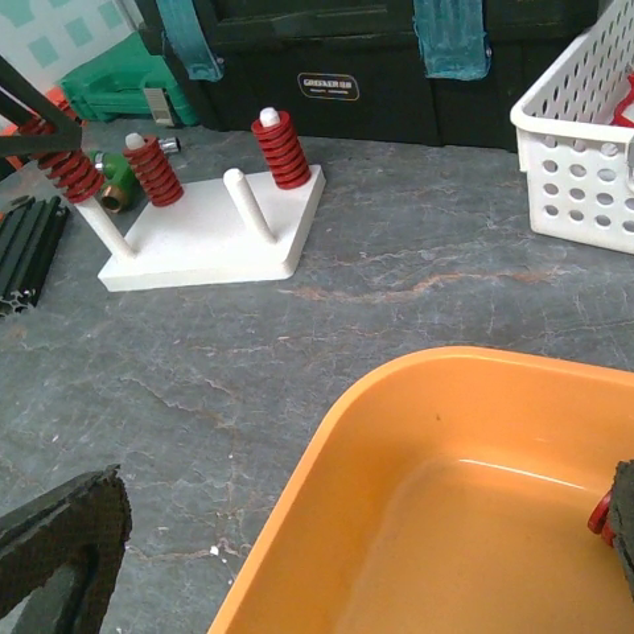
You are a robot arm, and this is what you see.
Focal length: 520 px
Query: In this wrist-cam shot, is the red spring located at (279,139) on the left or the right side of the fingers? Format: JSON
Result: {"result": "left"}
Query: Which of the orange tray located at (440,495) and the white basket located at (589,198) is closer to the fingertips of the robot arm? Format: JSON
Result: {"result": "orange tray"}
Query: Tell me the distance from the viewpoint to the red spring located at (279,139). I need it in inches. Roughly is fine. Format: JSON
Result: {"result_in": 14}
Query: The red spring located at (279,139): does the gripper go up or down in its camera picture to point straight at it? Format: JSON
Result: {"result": "up"}
